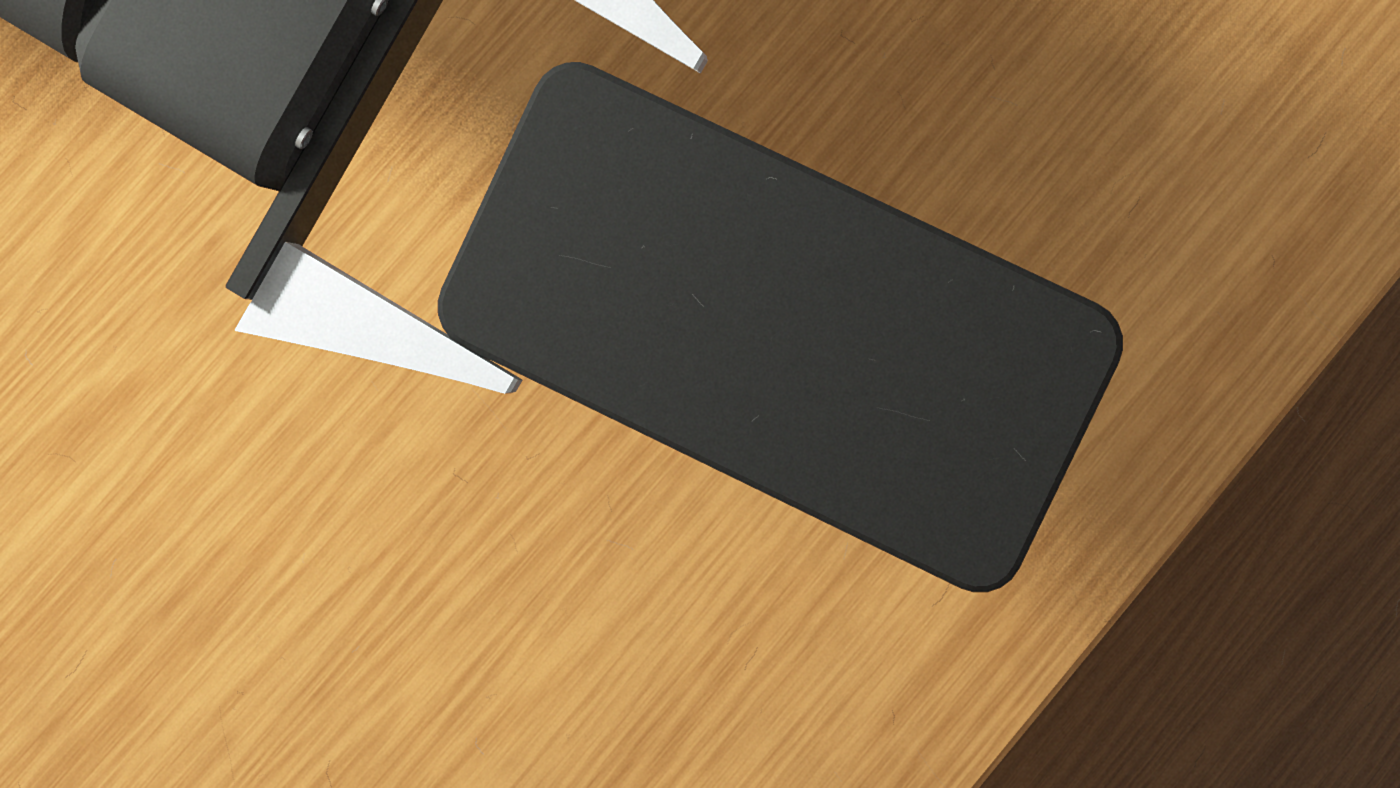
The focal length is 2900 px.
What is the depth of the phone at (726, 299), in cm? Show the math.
Actual span ≈ 14.3 cm
Edge pixels: (489, 185), (1069, 465)
Apparent span = √((1069 - 489)² + (465 - 185)²) = 644 px
Distance = focal length × actual span / apparent span = 2900 × 14.3 / 644 = 64.4 cm
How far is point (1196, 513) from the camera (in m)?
0.96
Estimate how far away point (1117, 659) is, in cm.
176.6
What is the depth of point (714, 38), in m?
1.00
